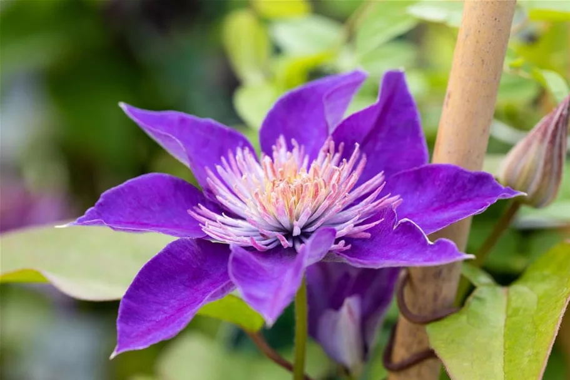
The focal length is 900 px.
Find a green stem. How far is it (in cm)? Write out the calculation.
Pixel: (489, 245)
Endpoints: (455, 301), (517, 201)
Span in pixels = sqrt((517 - 455)^2 + (301 - 201)^2) = 118 px
Real span ≈ 3.5 cm
Distance = focal length * real span / span in pixels = 900 * 3.5 / 118 = 26.7 cm
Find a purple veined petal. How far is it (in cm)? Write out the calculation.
Pixel: (149, 206)
Endpoints: (71, 223), (215, 205)
Span in pixels = sqrt((215 - 71)^2 + (223 - 205)^2) = 145 px
Real span ≈ 3.7 cm
Distance = focal length * real span / span in pixels = 900 * 3.7 / 145 = 23.0 cm
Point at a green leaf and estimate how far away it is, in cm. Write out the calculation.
Pixel: (246, 46)
Endpoints: (238, 10), (255, 82)
Span in pixels = sqrt((255 - 238)^2 + (82 - 10)^2) = 74 px
Real span ≈ 3.3 cm
Distance = focal length * real span / span in pixels = 900 * 3.3 / 74 = 40.1 cm
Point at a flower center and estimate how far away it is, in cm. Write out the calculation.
Pixel: (291, 198)
Endpoints: (188, 211), (396, 196)
Span in pixels = sqrt((396 - 188)^2 + (211 - 196)^2) = 209 px
Real span ≈ 5.5 cm
Distance = focal length * real span / span in pixels = 900 * 5.5 / 209 = 23.7 cm
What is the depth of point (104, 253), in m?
0.284
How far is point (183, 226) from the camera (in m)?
0.231
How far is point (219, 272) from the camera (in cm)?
21.9
